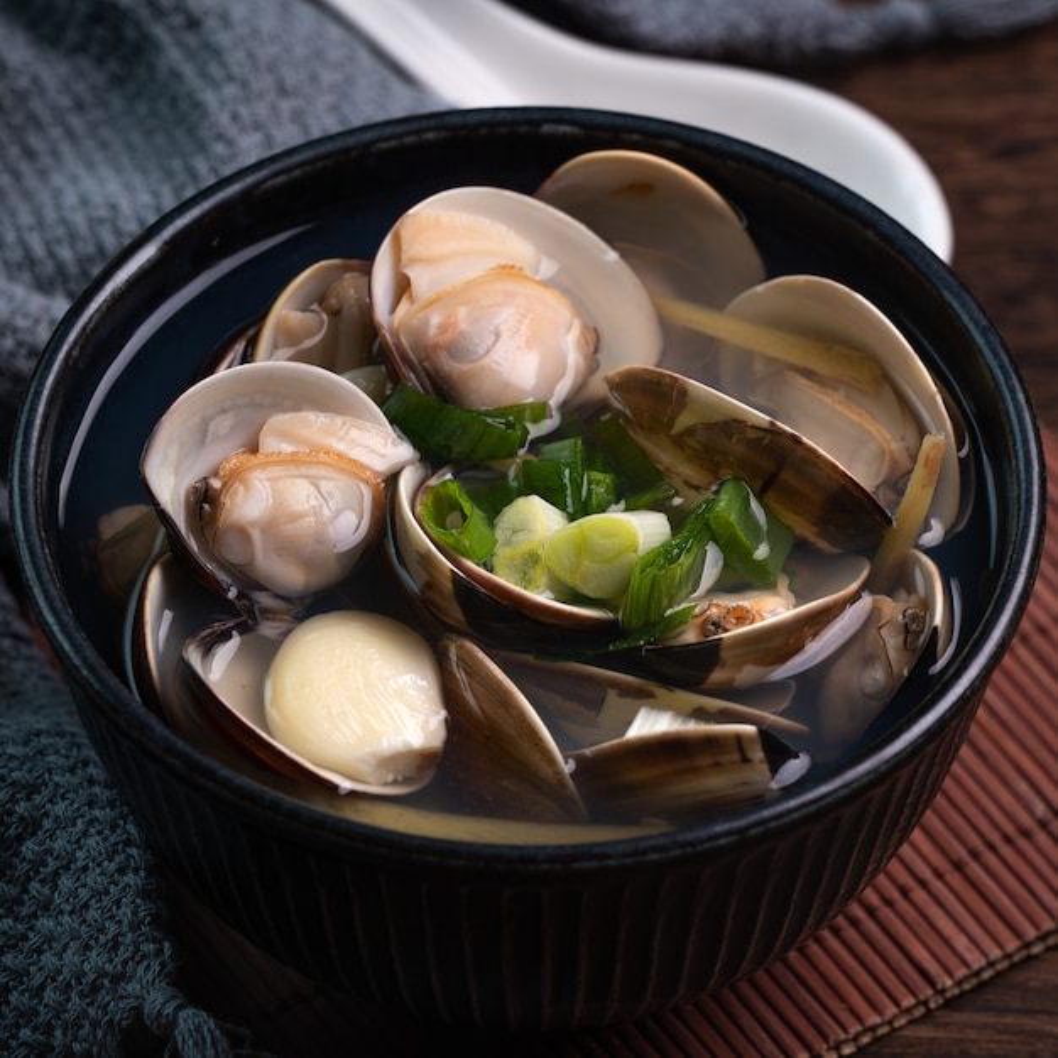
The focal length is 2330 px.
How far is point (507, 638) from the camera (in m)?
0.341
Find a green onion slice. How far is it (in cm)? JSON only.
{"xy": [460, 426], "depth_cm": 35.8}
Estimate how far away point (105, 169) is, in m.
0.491
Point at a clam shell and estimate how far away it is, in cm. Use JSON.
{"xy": [747, 455], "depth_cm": 34.8}
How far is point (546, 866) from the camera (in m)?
0.296
